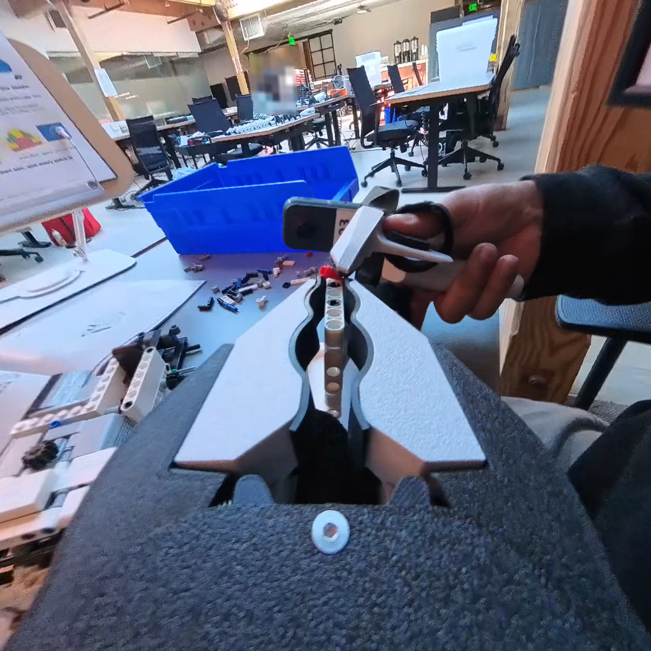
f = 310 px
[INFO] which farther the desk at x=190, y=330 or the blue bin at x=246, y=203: blue bin
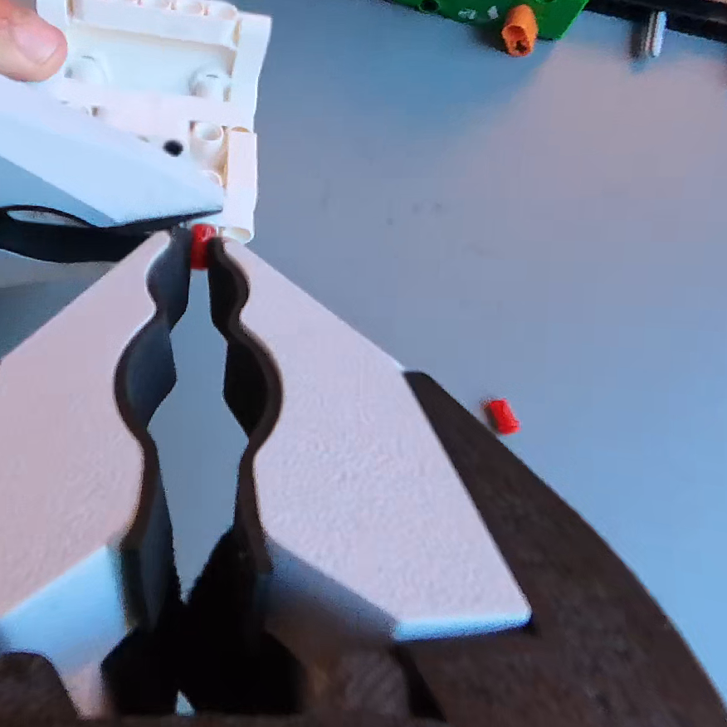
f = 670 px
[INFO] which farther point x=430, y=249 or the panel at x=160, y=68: point x=430, y=249
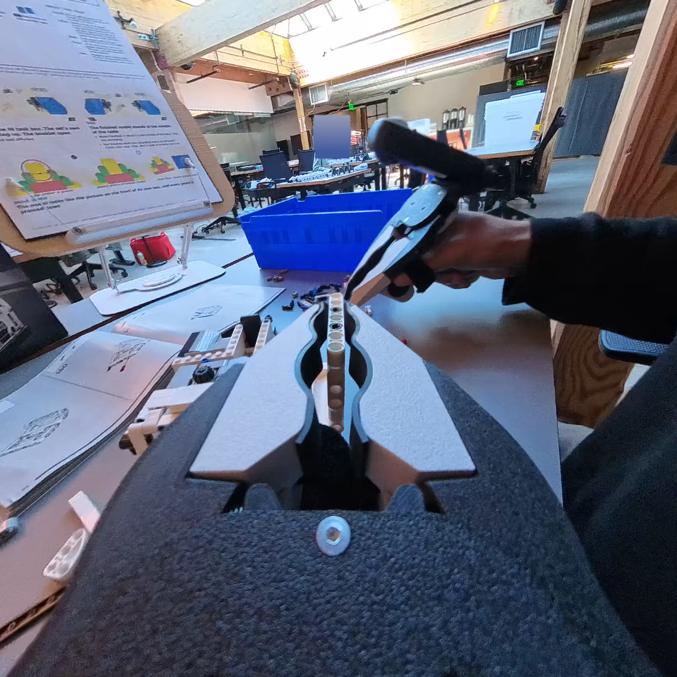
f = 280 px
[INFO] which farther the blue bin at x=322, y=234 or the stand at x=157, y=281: stand
